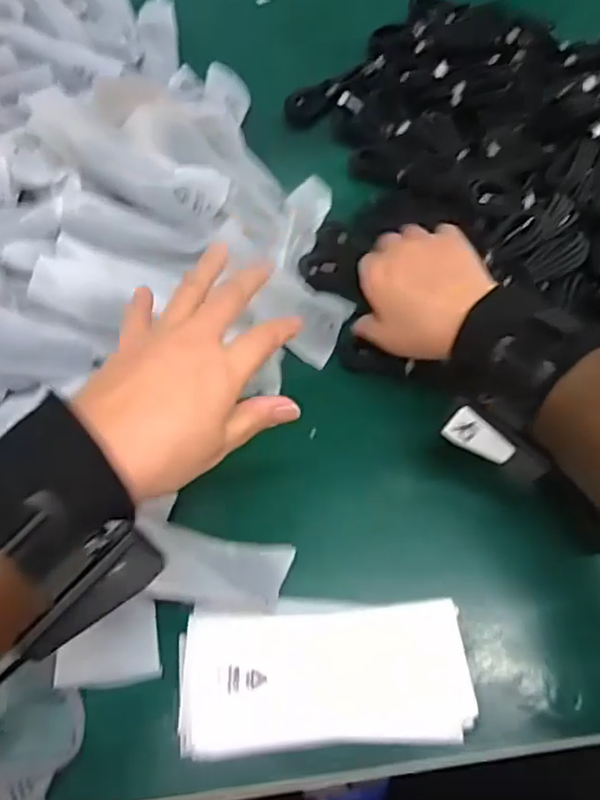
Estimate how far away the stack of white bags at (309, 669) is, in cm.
38.7
